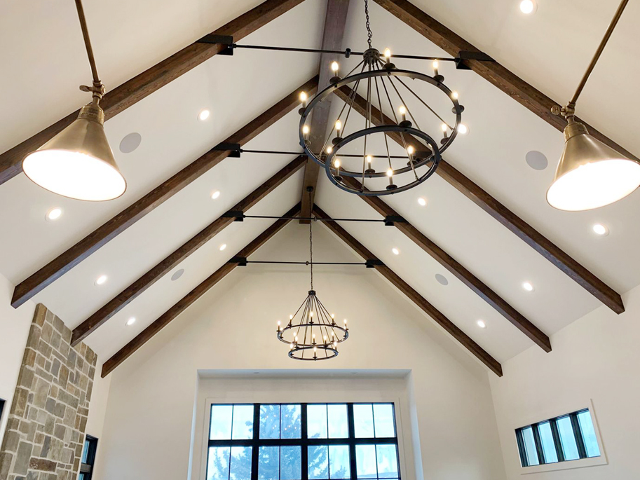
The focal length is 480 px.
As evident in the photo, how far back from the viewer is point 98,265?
210 inches

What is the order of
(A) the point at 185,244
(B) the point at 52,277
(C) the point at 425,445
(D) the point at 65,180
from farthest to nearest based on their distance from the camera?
(C) the point at 425,445 > (A) the point at 185,244 > (B) the point at 52,277 > (D) the point at 65,180

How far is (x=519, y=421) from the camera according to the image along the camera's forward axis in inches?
289

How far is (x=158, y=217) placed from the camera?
5.52 meters

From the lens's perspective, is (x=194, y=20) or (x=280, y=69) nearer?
(x=194, y=20)

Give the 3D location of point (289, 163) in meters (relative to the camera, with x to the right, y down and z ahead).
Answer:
(-0.46, -1.13, 7.12)

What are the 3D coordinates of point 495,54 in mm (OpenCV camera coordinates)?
(1551, -1637, 4246)

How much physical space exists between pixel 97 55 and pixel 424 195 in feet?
13.4

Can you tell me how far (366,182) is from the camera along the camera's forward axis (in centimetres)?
711

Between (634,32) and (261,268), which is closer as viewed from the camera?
(634,32)

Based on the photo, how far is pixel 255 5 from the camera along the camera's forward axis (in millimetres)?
4296

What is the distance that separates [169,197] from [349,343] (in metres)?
4.29

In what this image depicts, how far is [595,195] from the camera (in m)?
2.16

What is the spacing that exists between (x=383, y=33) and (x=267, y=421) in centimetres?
627

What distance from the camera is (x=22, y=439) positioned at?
4.84m

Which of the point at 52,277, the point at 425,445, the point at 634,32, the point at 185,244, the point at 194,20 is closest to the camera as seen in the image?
the point at 634,32

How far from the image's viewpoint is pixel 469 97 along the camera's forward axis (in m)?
4.78

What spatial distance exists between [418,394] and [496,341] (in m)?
1.55

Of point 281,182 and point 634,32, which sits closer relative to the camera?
point 634,32

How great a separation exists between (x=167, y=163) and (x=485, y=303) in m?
4.80

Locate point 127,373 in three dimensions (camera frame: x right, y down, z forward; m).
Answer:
(-3.08, 2.14, 7.66)

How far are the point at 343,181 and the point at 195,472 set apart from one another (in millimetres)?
5077

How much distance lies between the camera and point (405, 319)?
8.53 metres
